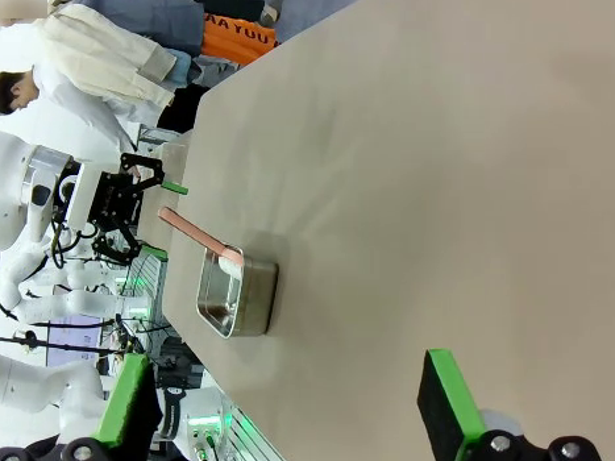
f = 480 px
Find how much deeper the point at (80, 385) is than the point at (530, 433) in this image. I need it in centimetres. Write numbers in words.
Sixty-seven centimetres
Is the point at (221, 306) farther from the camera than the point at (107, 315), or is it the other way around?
The point at (107, 315)
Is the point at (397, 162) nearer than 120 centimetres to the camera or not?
Yes
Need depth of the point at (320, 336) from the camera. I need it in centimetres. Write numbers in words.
Fifty-three centimetres
